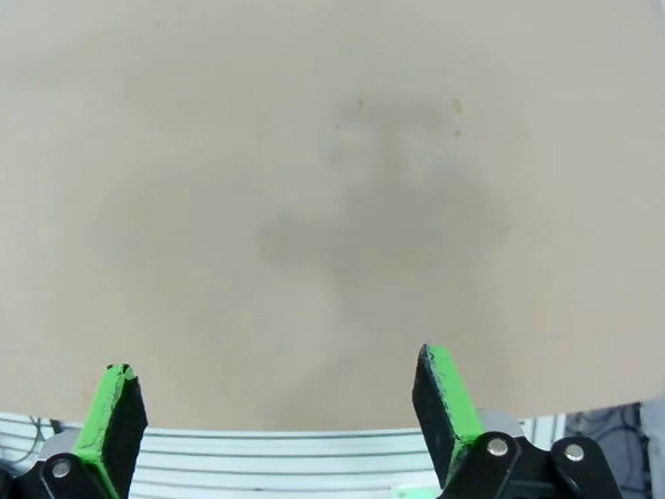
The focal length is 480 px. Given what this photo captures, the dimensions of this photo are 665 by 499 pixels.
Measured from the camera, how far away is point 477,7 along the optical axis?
0.362 m

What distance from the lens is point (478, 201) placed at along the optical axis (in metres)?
0.399

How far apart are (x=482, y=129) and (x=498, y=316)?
16.5 cm

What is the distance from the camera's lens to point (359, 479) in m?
0.603

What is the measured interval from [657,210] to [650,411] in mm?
1226

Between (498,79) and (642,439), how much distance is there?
1475 millimetres

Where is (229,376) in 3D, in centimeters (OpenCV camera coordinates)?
(-9.8, 12.3, 45.1)

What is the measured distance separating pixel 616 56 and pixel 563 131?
0.091 meters

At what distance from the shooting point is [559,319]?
417mm

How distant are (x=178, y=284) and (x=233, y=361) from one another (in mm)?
90

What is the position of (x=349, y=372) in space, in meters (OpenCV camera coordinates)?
(0.017, 0.114, 0.442)

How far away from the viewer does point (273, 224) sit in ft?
1.365

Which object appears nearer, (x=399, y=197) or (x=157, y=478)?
(x=399, y=197)

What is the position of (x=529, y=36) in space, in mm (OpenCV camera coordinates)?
(169, -179, 364)

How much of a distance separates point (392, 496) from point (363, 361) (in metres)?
0.296

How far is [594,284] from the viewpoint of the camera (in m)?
0.407

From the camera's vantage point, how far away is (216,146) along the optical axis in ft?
1.327

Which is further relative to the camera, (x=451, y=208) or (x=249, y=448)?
(x=249, y=448)

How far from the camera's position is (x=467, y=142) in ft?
1.276

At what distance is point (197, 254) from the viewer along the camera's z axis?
16.81 inches
